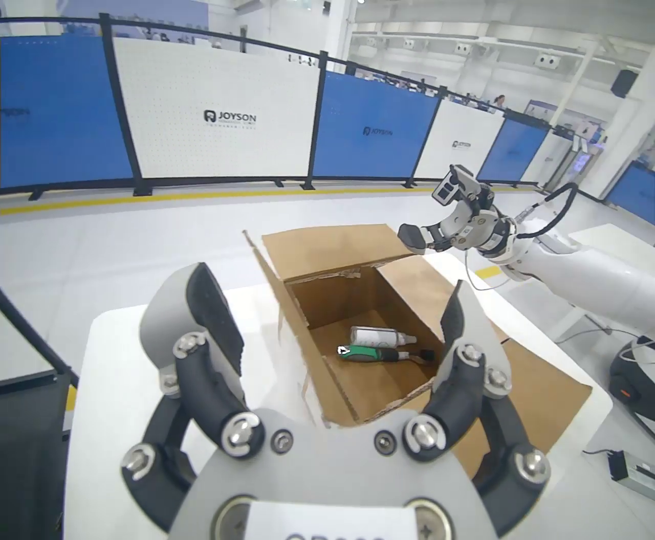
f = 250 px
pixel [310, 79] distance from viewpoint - 204 cm.
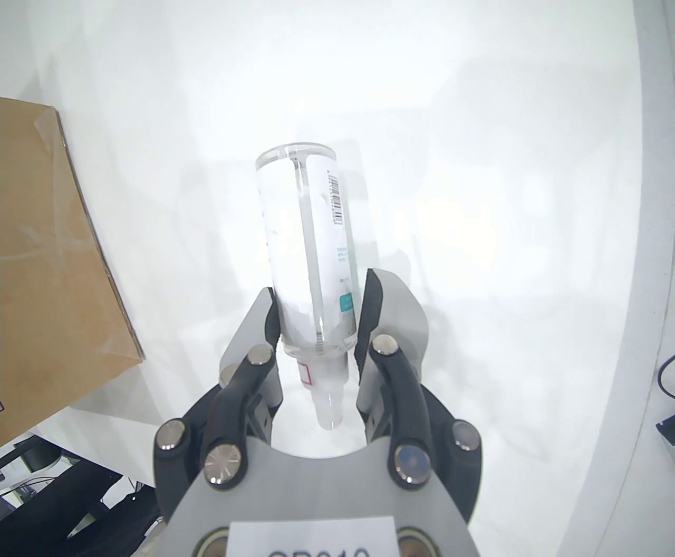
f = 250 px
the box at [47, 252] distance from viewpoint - 19 cm.
